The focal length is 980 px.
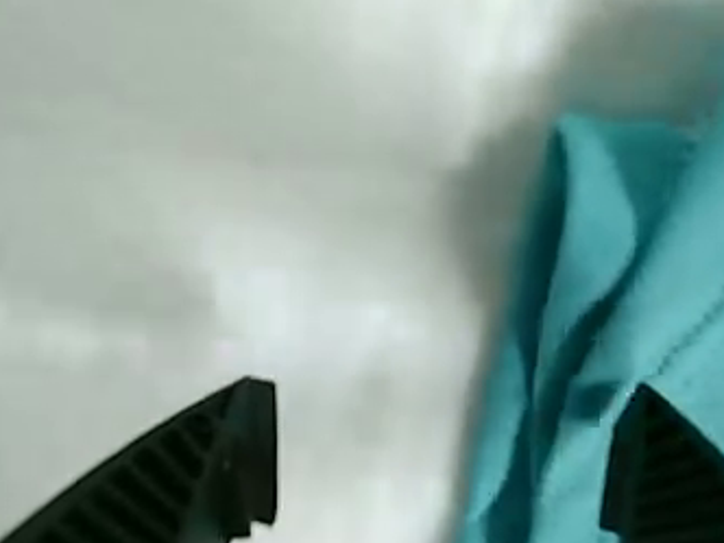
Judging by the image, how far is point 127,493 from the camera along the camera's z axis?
10.6 cm

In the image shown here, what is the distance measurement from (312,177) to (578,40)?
3.4cm

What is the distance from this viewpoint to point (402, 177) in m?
0.12

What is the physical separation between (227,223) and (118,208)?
0.043 ft

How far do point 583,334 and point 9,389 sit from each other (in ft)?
0.25

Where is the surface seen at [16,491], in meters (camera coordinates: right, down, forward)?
(-0.050, 0.032, 0.140)

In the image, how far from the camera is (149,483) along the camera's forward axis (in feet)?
0.35

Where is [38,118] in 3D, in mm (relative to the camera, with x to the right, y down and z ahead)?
(-37, -17, 110)

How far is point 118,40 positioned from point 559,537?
95 millimetres

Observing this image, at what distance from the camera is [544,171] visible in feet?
0.39

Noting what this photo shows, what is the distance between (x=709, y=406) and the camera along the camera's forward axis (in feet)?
0.45

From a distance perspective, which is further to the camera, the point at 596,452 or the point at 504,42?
the point at 596,452

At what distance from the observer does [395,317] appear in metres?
0.13

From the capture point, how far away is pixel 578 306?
12.5cm

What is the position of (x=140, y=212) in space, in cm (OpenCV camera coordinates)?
(-2.7, -0.7, 11.7)

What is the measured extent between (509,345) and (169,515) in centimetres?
5.1

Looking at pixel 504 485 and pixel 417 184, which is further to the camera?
pixel 504 485

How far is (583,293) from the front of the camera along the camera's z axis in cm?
12.4

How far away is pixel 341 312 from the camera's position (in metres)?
0.13

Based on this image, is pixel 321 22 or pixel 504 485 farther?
pixel 504 485

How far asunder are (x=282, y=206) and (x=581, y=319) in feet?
0.14
